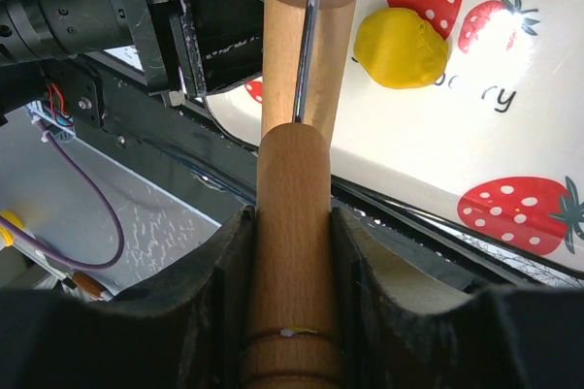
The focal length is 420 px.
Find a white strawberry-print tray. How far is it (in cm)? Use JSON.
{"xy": [541, 148], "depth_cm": 26.7}
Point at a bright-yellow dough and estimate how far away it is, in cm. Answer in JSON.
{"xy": [402, 49], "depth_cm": 25.9}
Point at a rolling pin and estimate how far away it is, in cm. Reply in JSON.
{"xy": [293, 355], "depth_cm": 10.3}
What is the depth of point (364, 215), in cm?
36.4
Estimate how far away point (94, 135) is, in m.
0.500
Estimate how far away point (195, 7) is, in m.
0.186
